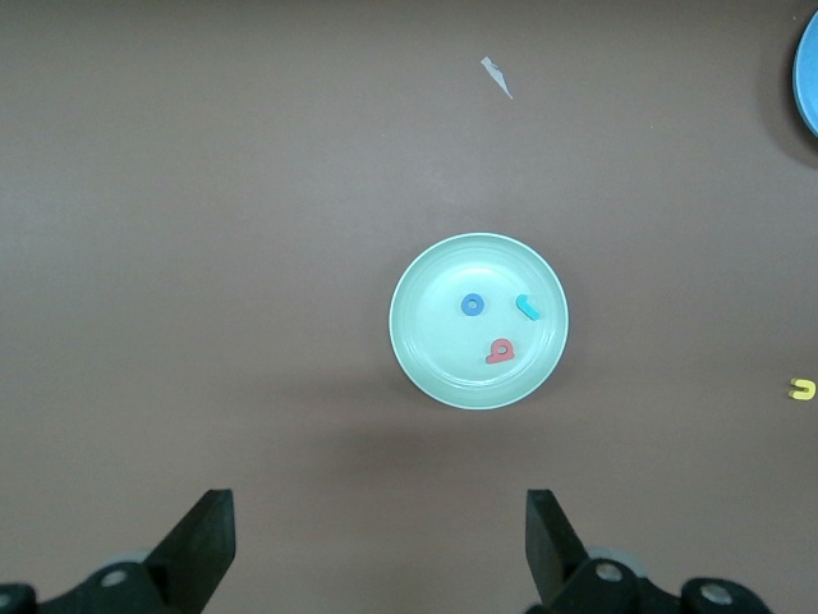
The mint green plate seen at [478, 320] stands 2.3 centimeters high.
